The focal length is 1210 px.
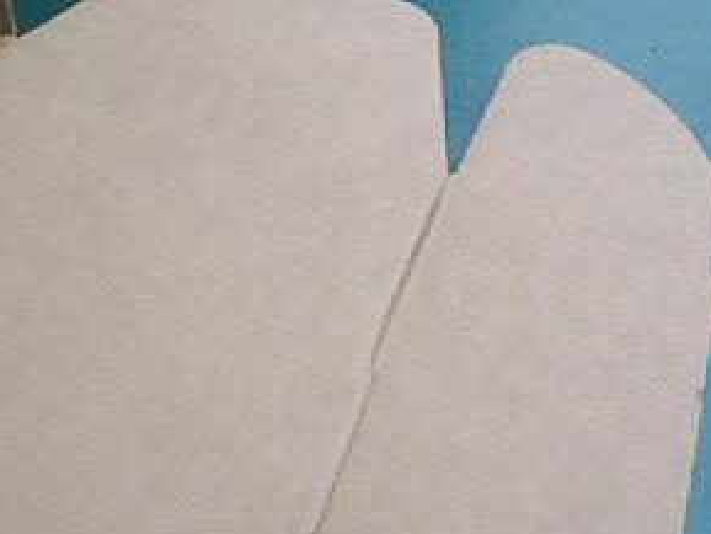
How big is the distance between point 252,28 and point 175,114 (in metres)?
0.072

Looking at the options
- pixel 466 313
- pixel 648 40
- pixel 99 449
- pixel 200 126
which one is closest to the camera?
pixel 99 449

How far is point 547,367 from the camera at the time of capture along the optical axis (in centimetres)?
39.1

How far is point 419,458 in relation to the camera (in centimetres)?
36.0

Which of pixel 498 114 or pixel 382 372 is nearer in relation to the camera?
pixel 382 372

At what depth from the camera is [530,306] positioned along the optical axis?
0.412 metres

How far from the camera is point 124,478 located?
34.4 cm

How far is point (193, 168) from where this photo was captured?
0.457 m

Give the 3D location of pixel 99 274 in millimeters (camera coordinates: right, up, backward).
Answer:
(-87, -2, -409)

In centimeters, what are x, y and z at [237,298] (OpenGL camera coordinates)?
(-4.0, -1.1, -40.5)

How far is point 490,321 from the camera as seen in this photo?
1.331 ft

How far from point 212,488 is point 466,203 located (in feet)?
0.523

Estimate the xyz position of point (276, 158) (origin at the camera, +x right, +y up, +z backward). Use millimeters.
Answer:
(-30, 41, -464)

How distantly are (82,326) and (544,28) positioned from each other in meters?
0.265

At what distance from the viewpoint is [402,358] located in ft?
1.280

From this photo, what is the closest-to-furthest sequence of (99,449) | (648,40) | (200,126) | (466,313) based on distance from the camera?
(99,449) → (466,313) → (200,126) → (648,40)

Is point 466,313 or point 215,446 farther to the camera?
point 466,313

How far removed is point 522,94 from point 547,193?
0.064m

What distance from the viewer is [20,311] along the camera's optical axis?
39.3cm

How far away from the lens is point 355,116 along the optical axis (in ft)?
1.600

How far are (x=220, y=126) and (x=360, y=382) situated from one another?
0.144 m

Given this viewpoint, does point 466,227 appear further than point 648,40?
No

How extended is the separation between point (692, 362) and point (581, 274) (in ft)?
0.164
